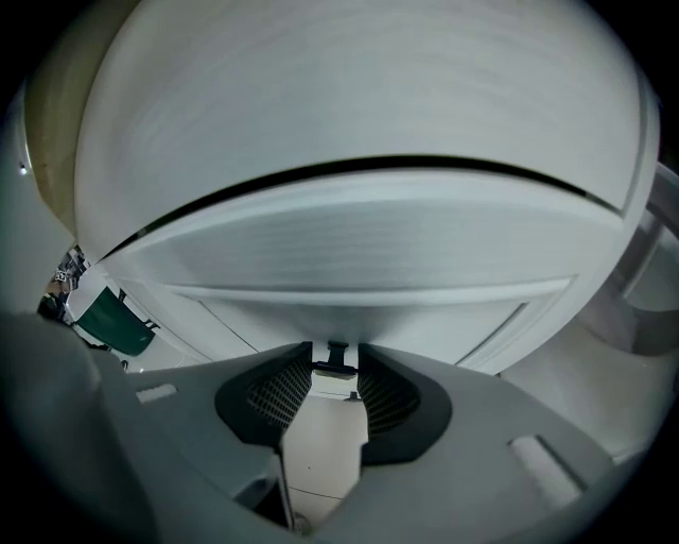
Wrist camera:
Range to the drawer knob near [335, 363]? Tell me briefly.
10.6 centimetres or so.
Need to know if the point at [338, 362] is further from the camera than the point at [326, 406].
No
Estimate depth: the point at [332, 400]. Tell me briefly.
About 43.9 centimetres from the camera.
